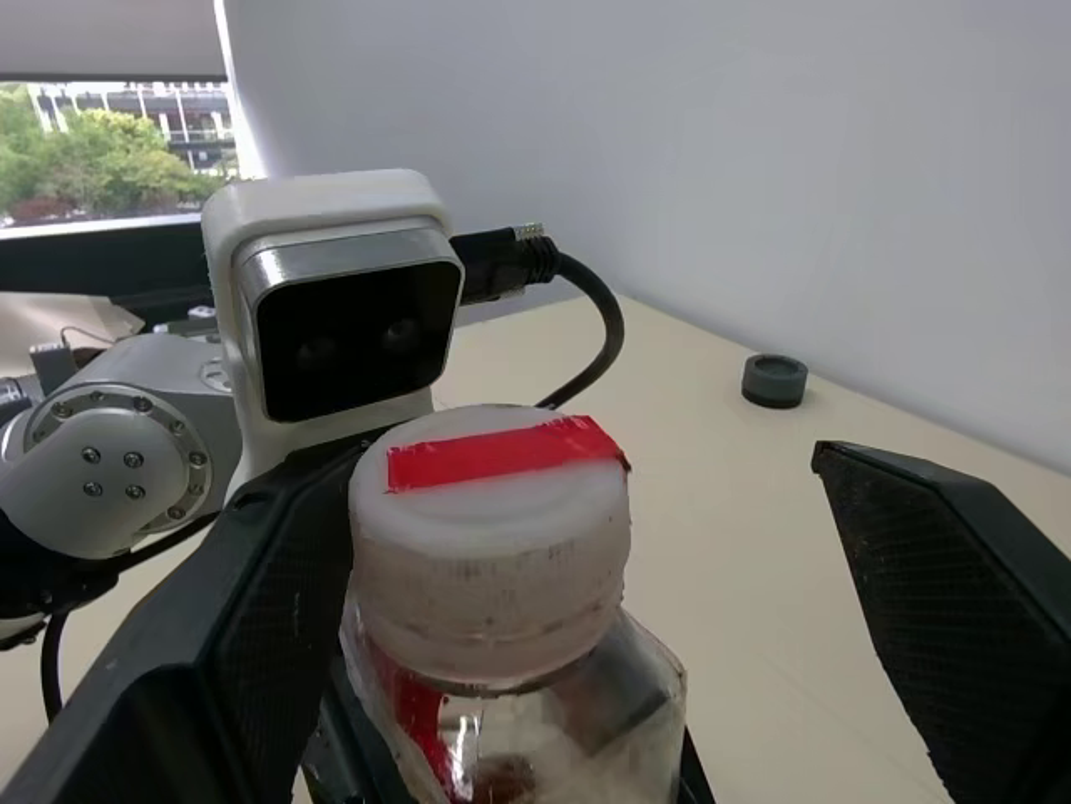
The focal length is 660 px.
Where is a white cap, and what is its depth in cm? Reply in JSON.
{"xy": [489, 582], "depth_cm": 7.8}
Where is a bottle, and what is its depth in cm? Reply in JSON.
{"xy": [507, 679], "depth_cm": 8.4}
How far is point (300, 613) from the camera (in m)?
0.073
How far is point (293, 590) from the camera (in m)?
0.072
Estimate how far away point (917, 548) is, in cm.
7.7
